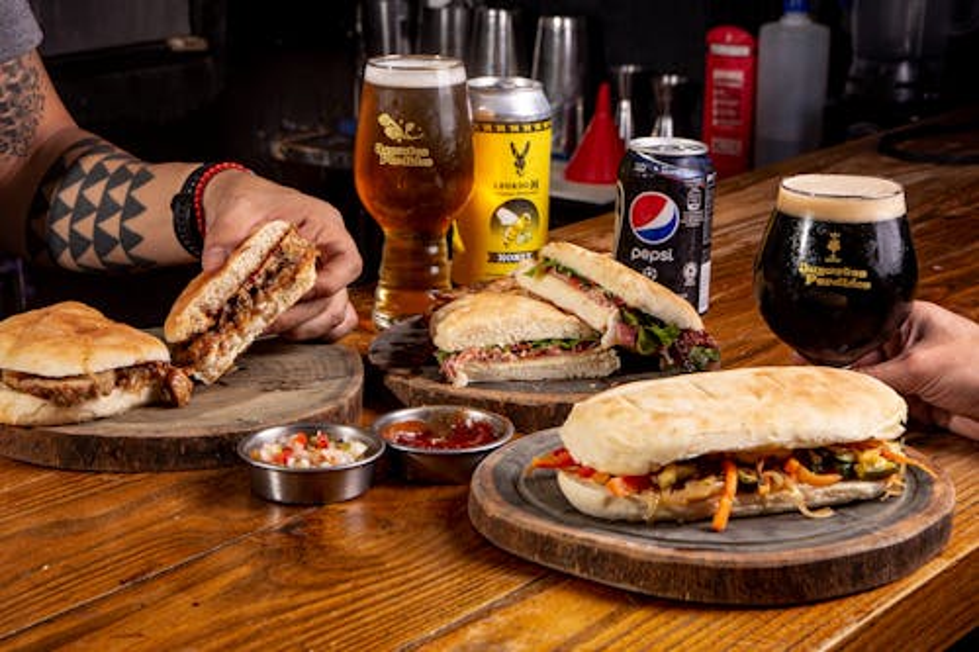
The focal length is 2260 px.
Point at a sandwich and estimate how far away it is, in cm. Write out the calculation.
Pixel: (733, 445)
Opposite edges: (533, 465), (901, 433)
Span in pixels = √((901 - 533)² + (465 - 433)²) = 369 px
Actual span ≈ 20.8 cm
Depth = focal length · actual span / span in pixels = 2260 · 20.8 / 369 = 127.4 cm
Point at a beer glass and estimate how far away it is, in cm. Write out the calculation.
Pixel: (412, 173)
Opposite edges: (408, 316), (416, 55)
Span in pixels = √((416 - 408)² + (316 - 55)²) = 261 px
Actual span ≈ 18.6 cm
Depth = focal length · actual span / span in pixels = 2260 · 18.6 / 261 = 161.1 cm
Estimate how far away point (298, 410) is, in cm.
142.8
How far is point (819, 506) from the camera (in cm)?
128.6
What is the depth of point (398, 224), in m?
1.65
